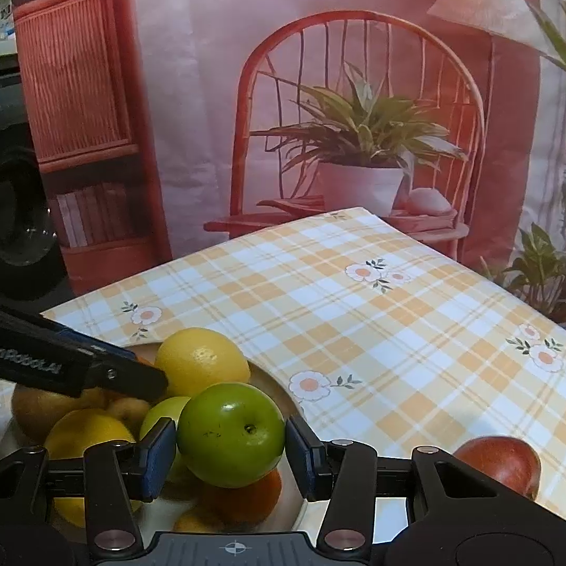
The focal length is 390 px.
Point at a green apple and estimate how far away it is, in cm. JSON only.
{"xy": [232, 434], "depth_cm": 12.9}
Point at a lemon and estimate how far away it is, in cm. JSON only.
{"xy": [197, 359], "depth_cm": 23.0}
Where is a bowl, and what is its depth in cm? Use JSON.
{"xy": [159, 514], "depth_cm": 20.0}
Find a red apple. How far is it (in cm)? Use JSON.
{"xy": [509, 460], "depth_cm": 14.6}
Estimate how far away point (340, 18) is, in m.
0.40
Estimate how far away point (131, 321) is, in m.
0.35
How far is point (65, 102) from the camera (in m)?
0.48
